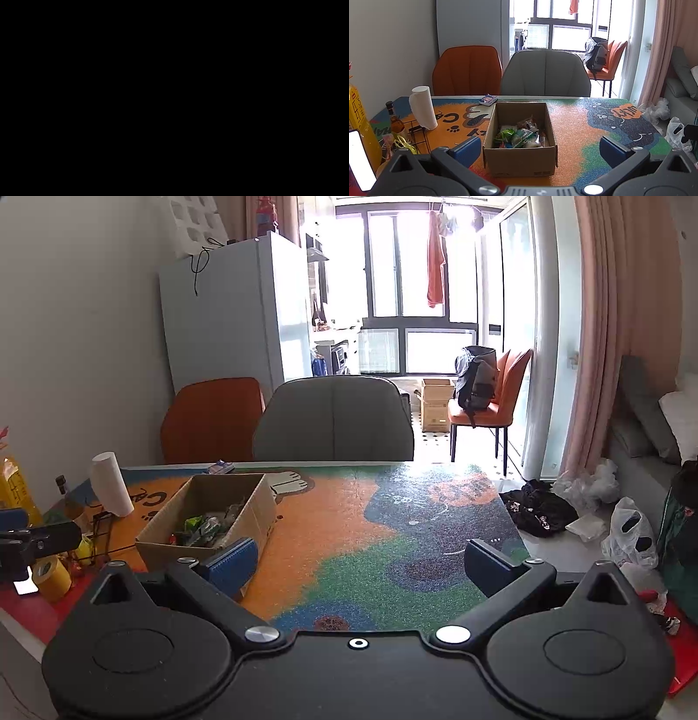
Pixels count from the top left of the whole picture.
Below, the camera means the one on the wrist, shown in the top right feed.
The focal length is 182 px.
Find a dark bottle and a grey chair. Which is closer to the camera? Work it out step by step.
Dark bottle: pixel (396, 121), depth ≈ 41.6 cm
Grey chair: pixel (545, 75), depth ≈ 99.6 cm
Compare the depths: 41.6 < 99.6
Closer: dark bottle
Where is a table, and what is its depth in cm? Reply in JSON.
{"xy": [581, 133], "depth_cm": 57.7}
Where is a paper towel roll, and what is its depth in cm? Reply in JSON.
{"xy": [422, 107], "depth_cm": 48.8}
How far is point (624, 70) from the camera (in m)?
2.109
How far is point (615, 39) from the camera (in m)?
2.248
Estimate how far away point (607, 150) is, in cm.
11.8
